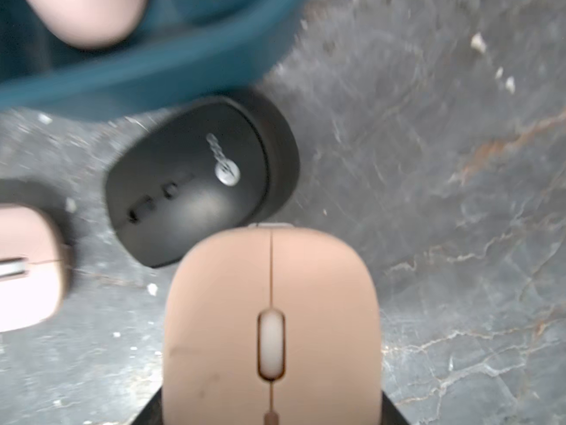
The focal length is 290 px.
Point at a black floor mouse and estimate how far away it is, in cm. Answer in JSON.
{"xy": [207, 176], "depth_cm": 12.4}
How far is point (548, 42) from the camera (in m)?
0.140
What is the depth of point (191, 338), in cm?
7.1
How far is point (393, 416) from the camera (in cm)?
7.5
